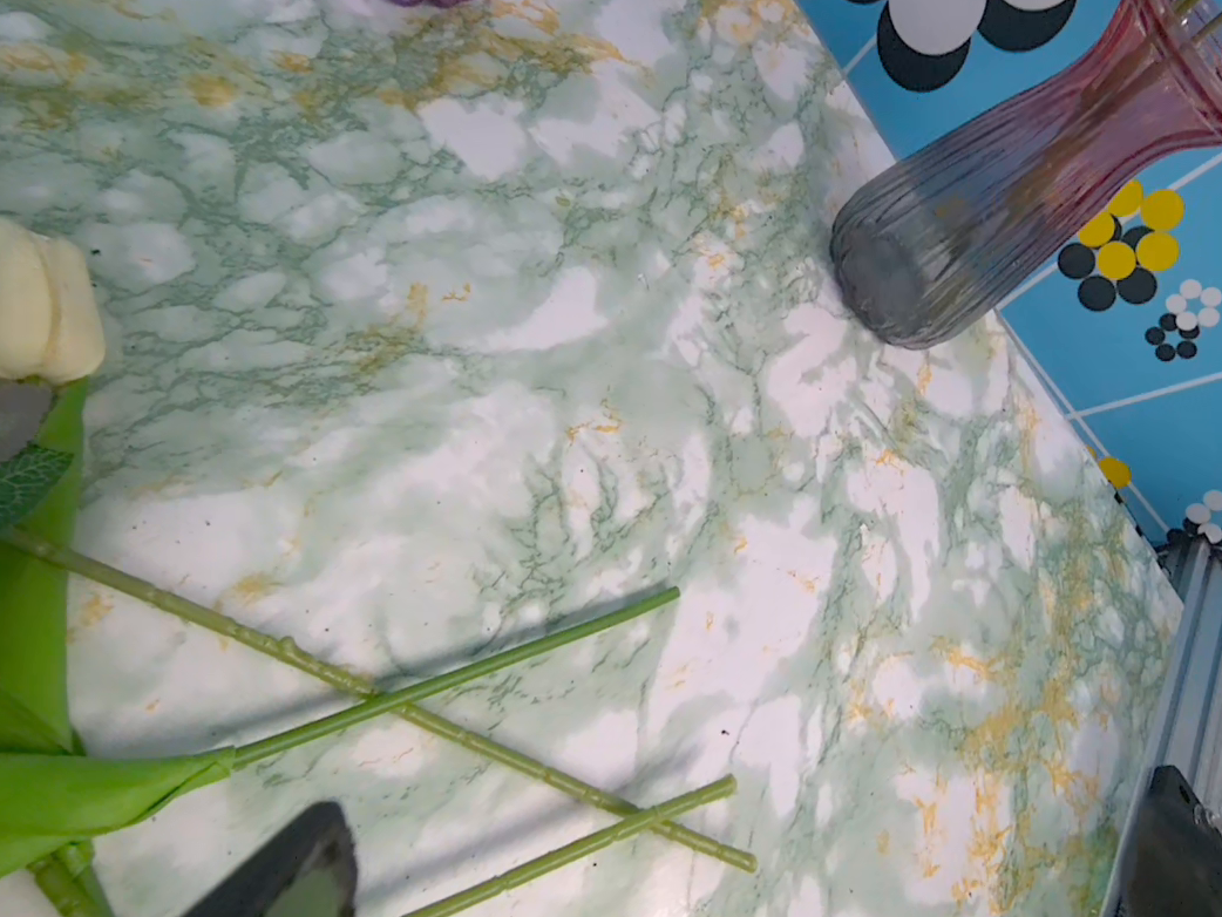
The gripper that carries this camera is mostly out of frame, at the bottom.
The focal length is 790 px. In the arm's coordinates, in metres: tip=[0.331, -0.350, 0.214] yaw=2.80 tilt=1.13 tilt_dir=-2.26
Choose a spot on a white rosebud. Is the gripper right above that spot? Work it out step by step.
White rosebud: pixel (18, 310)
Where the gripper would land: (330, 882)
Error right in the picture ≈ -0.118 m
Error up in the picture ≈ 0.122 m
Picture right, in the arm's axes = (cos(yaw), sin(yaw)) = (cos(2.80), sin(2.80)) = (-0.942, 0.335)
Picture up, in the arm's axes = (-sin(yaw), cos(yaw)) = (-0.335, -0.942)
Move = error right · picture right + error up · picture up = -0.118 · (-0.942, 0.335) + 0.122 · (-0.335, -0.942) = (0.070, -0.154) m
New position = tip + move = (0.331, -0.350) + (0.070, -0.154) = (0.401, -0.504) m
Length of the move = √(0.070² + (-0.154)²) = 0.169 m
Lined up (within 0.02 m)? 0.169 ≥ 0.02, so no
